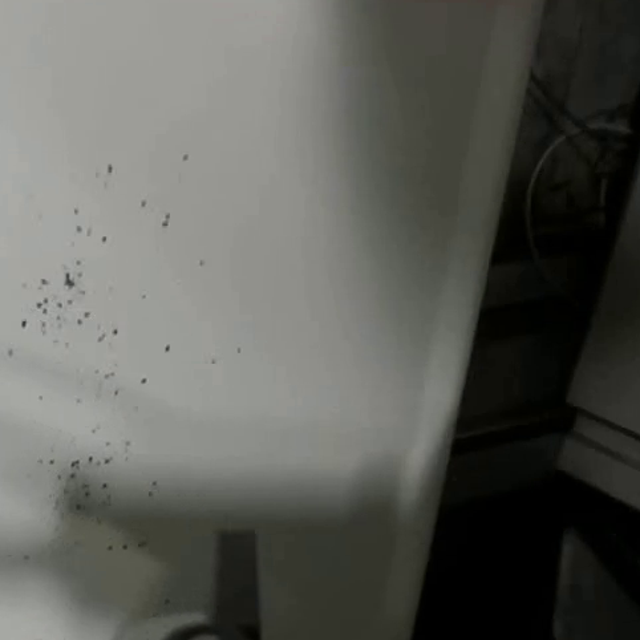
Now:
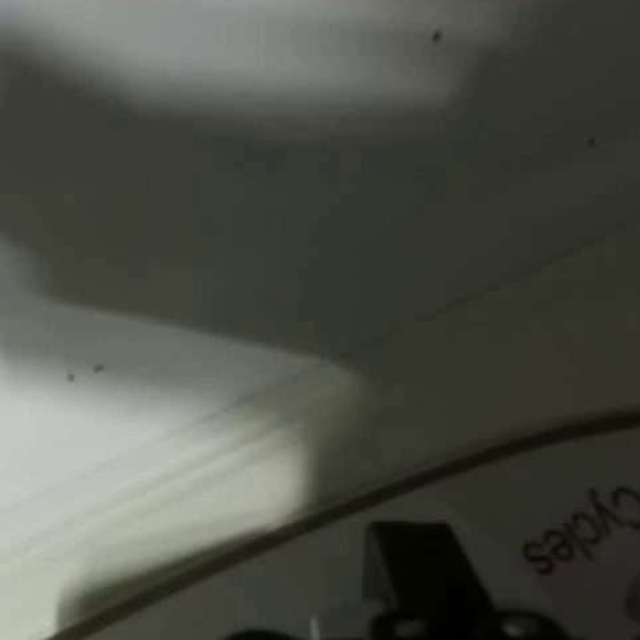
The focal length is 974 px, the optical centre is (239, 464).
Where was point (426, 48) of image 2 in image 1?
[160, 605]
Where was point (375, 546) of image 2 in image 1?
on the gripper
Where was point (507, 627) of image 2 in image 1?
on the gripper
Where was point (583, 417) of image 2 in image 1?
out of view
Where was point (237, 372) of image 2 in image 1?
out of view
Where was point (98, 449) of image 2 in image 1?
out of view
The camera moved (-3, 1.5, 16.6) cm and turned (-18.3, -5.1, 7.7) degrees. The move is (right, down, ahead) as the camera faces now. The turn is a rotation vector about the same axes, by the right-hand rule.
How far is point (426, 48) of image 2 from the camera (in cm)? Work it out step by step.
Same point in image 1: (160, 605)
Lens distortion: small
Corrected for the turn = (160, 605) rotated by (18.3, 5.1, -7.7) degrees = (246, 295)
Parallax in y = 295 - 48 = 247 px
Pixels from centre = 295 - 464 = -169 px
Depth = (focal length × move down - pixels from centre × move ahead) / parallax = (974 × 1.5 - (-169) × 16.6) / 247 = (1461 - (-2805.4)) / 247 = 4266.4 / 247 = 17.3 cm
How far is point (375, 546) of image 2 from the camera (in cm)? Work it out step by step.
Same point in image 1: it moves with the camera, so can't triangulate
Estimated depth ≈ 15.9 cm
